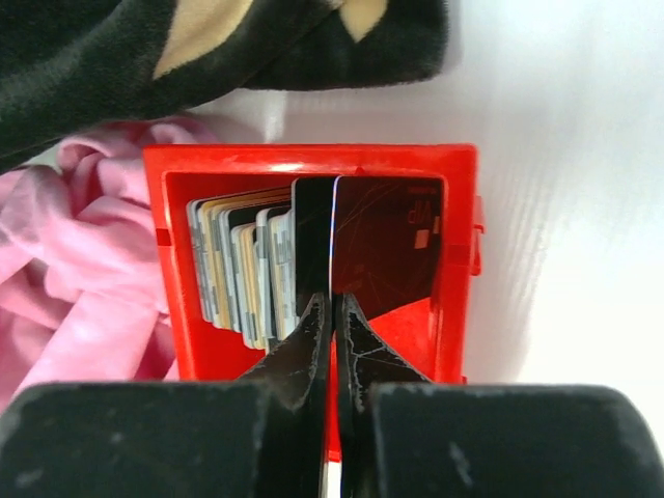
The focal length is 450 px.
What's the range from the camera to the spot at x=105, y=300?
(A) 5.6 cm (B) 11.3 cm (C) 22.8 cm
C
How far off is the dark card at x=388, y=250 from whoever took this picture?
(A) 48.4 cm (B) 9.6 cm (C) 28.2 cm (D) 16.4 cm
D
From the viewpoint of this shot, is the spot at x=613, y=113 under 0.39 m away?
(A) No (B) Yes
B
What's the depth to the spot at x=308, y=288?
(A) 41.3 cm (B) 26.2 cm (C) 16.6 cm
C
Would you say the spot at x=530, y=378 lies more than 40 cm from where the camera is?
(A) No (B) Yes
A
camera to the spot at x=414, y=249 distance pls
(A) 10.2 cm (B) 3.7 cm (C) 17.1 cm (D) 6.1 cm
C
